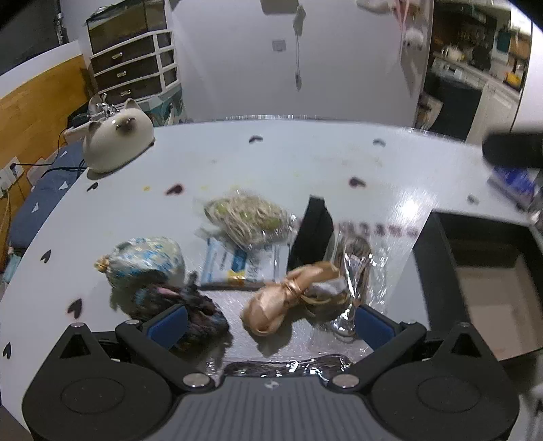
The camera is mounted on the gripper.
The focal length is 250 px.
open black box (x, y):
(485, 282)
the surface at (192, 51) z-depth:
84.9 centimeters.
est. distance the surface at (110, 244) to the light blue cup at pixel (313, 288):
No light blue cup visible.
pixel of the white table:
(305, 159)
